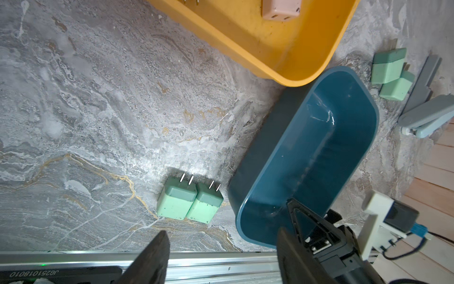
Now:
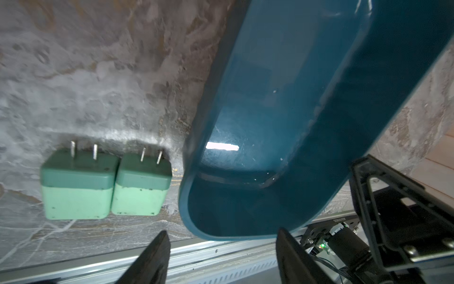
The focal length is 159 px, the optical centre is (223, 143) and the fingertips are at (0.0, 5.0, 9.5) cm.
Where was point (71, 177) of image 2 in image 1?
[179, 191]
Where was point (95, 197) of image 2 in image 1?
[185, 206]
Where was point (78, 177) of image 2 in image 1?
[182, 192]
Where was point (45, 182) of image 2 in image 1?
[168, 192]
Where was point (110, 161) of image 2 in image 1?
[193, 185]
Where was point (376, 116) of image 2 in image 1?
[339, 177]
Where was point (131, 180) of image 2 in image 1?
[204, 198]
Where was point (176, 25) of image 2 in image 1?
[239, 123]
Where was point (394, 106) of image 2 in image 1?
[348, 173]
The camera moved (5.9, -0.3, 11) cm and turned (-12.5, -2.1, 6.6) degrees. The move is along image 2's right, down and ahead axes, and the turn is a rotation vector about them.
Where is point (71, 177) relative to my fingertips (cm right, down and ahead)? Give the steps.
In image 1: (179, 191)
Lens distortion: small
With the camera's turn undone = (179, 191) rotated by (12.5, 2.1, -6.6) degrees = (191, 159)
Parallax in x = 191 - 71 = 120 px
Pixels from centre = 191 - 223 = -32 px
Depth = (focal length * move right - pixels from centre * move ahead) / parallax = (159 * 5.9 - (-32) * 11) / 120 = (938.1 - (-352)) / 120 = 1290.1 / 120 = 10.8 cm
Right of the camera ~ -10.3 cm
Down from the camera ~ 2.1 cm
Offset = (right, down, depth) - fingertips = (-10.3, 2.1, 10.8) - (0.0, 5.0, 9.5) = (-10.3, -2.9, 1.3) cm
If I closed now, would that point be between the fingertips? no
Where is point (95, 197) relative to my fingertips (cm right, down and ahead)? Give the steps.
In image 1: (185, 206)
Lens distortion: small
With the camera's turn undone = (185, 206) rotated by (12.5, 2.1, -6.6) degrees = (198, 172)
Parallax in x = 198 - 95 = 103 px
Pixels from centre = 198 - 223 = -25 px
Depth = (focal length * move right - pixels from centre * move ahead) / parallax = (159 * 5.9 - (-25) * 11) / 103 = (938.1 - (-275)) / 103 = 1213.1 / 103 = 11.8 cm
Right of the camera ~ -9.5 cm
Down from the camera ~ 3.7 cm
Offset = (right, down, depth) - fingertips = (-9.5, 3.7, 11.8) - (0.0, 5.0, 9.5) = (-9.5, -1.3, 2.3) cm
If I closed now, would that point be between the fingertips? no
